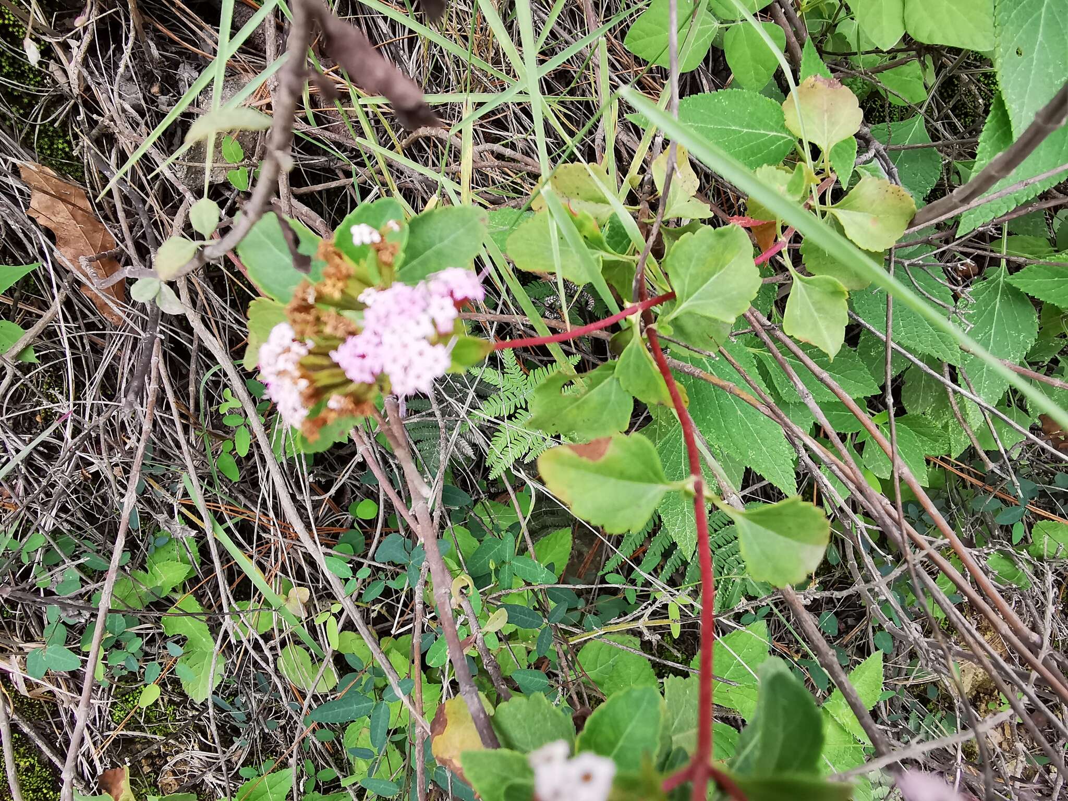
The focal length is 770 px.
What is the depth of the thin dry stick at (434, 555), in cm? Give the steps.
Edges: (386, 399), (492, 747)
Real size ≈ 9.7 cm
Size in pixels = √((492 − 386)² + (747 − 399)²) = 364 px
Distance from the camera = focal length × real size / size in pixels = 770 × 9.7 / 364 = 20.5 cm
